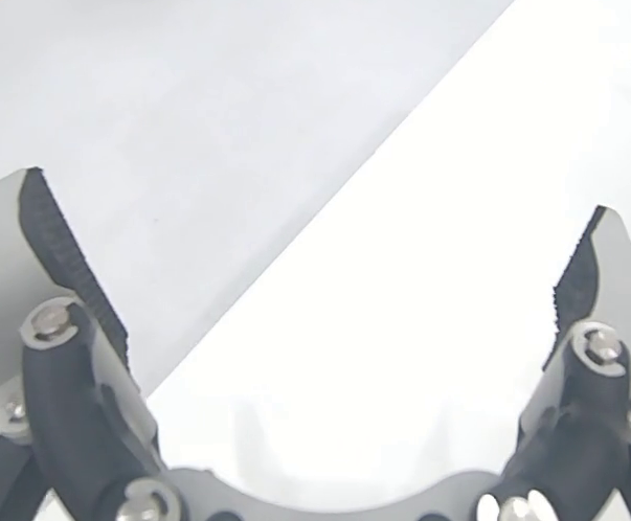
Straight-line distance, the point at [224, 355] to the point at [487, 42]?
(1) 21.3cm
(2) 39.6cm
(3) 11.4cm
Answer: 2
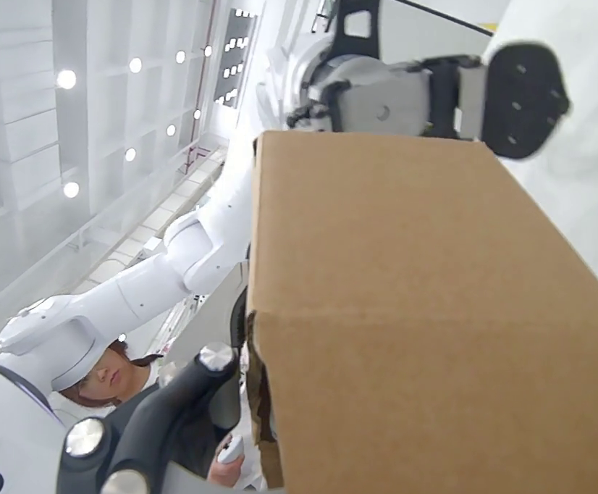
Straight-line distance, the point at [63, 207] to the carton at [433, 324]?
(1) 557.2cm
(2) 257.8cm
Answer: 1
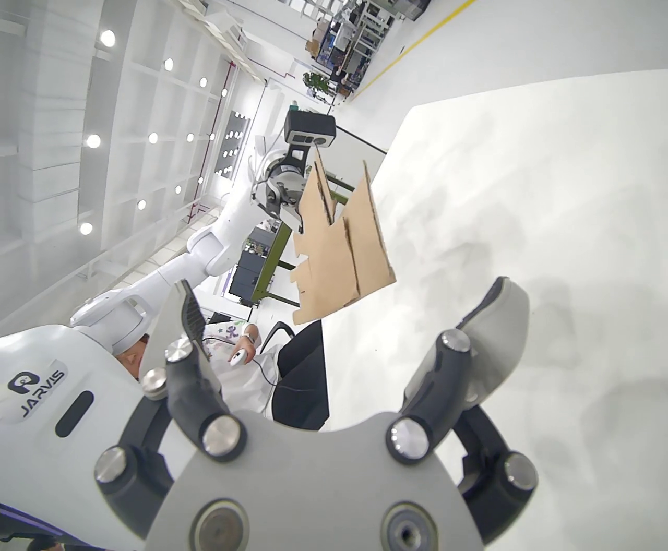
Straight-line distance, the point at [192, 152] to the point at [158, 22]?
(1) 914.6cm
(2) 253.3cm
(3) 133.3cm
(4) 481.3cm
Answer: 2
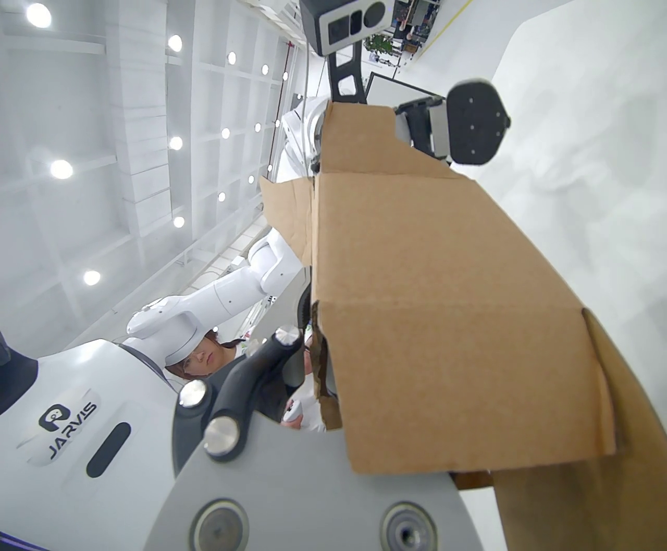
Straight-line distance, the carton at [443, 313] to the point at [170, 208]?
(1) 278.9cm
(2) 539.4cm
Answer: 2
